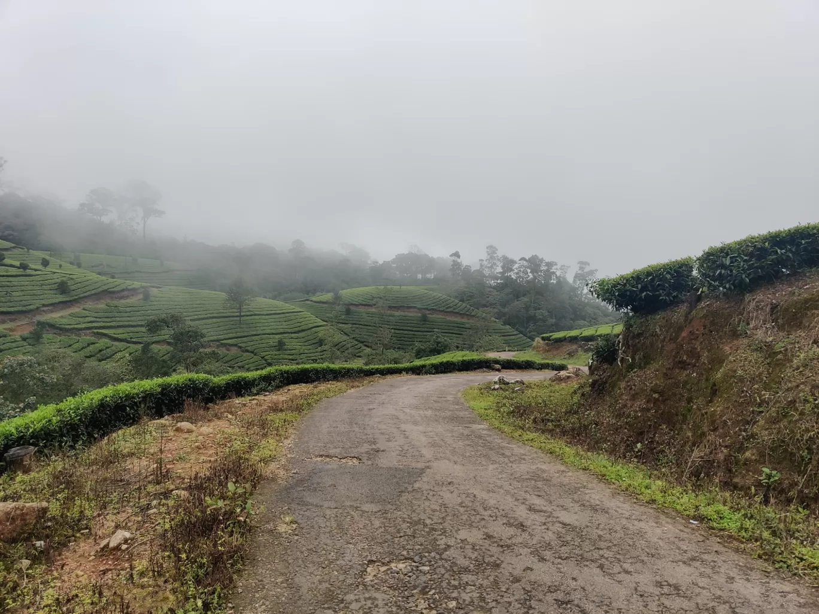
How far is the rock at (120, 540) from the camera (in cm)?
415.2
